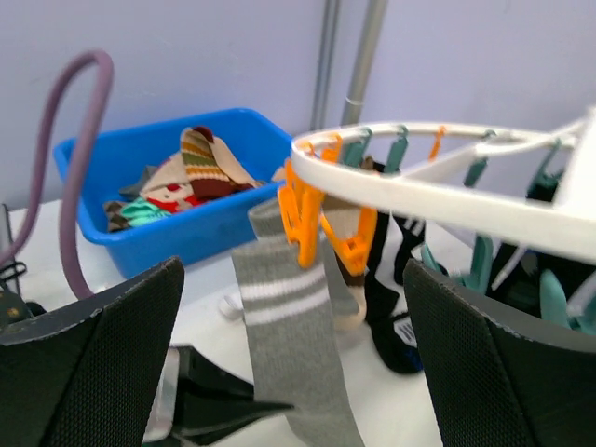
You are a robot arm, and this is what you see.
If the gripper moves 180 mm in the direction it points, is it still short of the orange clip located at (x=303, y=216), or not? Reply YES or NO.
NO.
